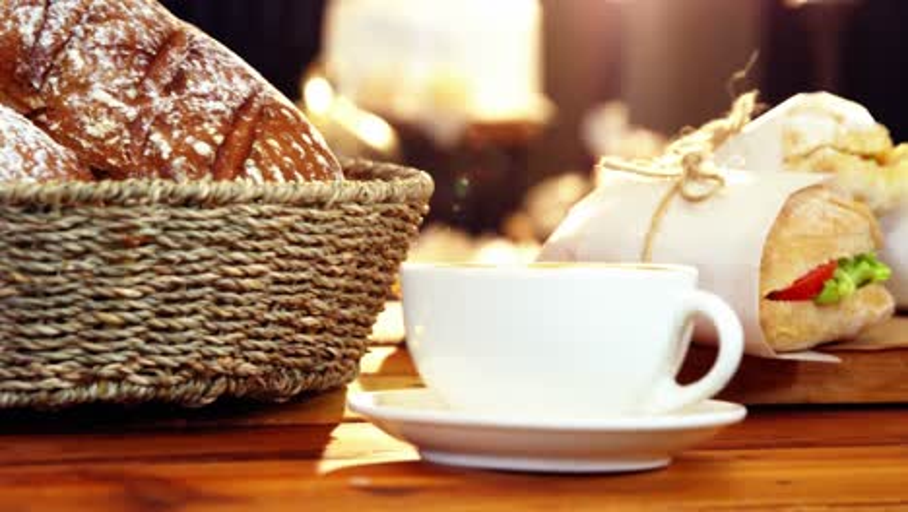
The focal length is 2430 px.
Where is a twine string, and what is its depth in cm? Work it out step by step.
Pixel: (687, 163)
Opposite edges: (641, 255), (755, 99)
Size in the image = √((755 − 641)² + (255 − 99)²) = 193 px
Physical size ≈ 9.6 cm
Distance from the camera = focal length × physical size ÷ size in the image = 2430 × 9.6 ÷ 193 = 120.9 cm
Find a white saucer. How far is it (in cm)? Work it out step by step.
Pixel: (540, 437)
Opposite edges: (350, 406), (742, 417)
Size in the image = √((742 − 350)² + (417 − 406)²) = 392 px
Physical size ≈ 15.3 cm
Distance from the camera = focal length × physical size ÷ size in the image = 2430 × 15.3 ÷ 392 = 94.8 cm
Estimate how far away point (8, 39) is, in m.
1.183
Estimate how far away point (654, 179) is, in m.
1.241
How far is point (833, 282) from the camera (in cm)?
119.4
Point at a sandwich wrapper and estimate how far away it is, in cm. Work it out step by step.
Pixel: (687, 235)
Opposite edges: (571, 212), (835, 359)
Size in the image = √((835 − 571)² + (359 − 212)²) = 302 px
Physical size ≈ 14.8 cm
Distance from the camera = focal length × physical size ÷ size in the image = 2430 × 14.8 ÷ 302 = 119.1 cm
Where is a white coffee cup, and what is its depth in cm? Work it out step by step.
Pixel: (561, 338)
Opposite edges: (406, 326), (740, 346)
Size in the image = √((740 − 406)² + (346 − 326)²) = 335 px
Physical size ≈ 13.2 cm
Distance from the camera = focal length × physical size ÷ size in the image = 2430 × 13.2 ÷ 335 = 95.7 cm
